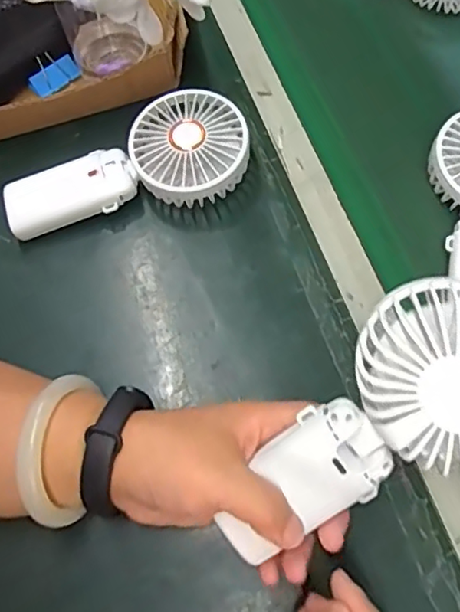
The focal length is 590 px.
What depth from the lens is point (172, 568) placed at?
385mm

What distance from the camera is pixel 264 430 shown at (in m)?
0.341

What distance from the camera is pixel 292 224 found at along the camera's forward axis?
1.448 ft

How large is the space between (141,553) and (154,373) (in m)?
0.099

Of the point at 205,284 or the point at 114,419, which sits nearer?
the point at 114,419

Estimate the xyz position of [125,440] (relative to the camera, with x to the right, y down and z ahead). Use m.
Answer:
(-0.055, 0.065, 0.337)

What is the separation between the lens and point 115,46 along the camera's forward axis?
459 millimetres

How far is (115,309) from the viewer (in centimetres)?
42.6

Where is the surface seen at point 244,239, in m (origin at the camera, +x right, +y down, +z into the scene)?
(0.011, -0.053, 0.443)

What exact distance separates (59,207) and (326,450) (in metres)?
0.242

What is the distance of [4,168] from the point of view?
0.456m

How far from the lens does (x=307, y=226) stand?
44.1 cm

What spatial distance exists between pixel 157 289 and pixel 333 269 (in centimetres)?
12.8

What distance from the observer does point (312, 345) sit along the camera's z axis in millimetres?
416

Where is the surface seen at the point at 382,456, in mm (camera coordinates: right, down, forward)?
(75, 69, 319)

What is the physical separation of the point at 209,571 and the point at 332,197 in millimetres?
257

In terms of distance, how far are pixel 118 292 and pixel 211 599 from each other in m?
0.188

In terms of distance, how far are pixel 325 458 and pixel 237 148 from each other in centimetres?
21.3

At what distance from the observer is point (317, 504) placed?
1.058 feet

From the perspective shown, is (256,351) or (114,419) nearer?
(114,419)
